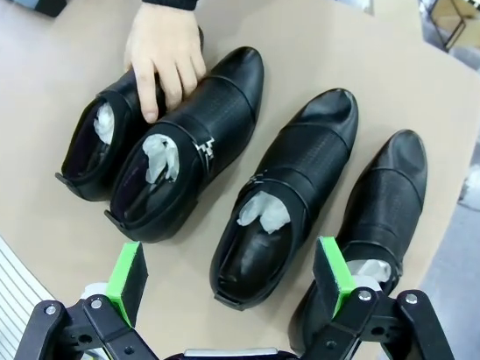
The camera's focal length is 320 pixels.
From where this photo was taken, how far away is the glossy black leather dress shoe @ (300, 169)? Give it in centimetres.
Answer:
29.6 cm.
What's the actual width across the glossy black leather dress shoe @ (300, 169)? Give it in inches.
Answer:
I'd estimate 2.9 in.
